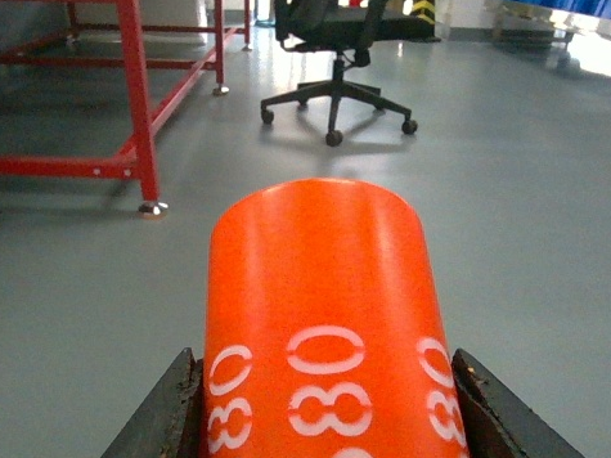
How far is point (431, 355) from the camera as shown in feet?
0.267

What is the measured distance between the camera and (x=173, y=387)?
2.94 inches

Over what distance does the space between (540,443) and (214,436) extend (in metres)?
0.045

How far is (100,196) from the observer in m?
1.494

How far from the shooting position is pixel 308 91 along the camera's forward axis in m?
2.182

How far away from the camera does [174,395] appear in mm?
73

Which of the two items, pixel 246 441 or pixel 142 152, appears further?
pixel 142 152

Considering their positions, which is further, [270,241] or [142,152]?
[142,152]

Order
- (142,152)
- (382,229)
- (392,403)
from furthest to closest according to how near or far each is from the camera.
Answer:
(142,152) → (382,229) → (392,403)

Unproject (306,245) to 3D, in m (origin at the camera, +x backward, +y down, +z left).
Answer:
(-0.088, 0.003, 0.000)

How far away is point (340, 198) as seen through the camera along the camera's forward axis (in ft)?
0.321

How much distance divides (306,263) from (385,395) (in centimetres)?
2.4

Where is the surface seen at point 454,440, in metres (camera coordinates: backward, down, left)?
(-0.076, 0.032, -0.022)

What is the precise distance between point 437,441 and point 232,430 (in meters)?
0.030

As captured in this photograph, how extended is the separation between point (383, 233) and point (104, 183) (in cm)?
162.5

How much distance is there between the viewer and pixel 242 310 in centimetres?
8.3

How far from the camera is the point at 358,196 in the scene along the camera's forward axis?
3.89 inches

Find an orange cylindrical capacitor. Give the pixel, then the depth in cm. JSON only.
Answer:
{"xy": [322, 360], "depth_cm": 7.3}
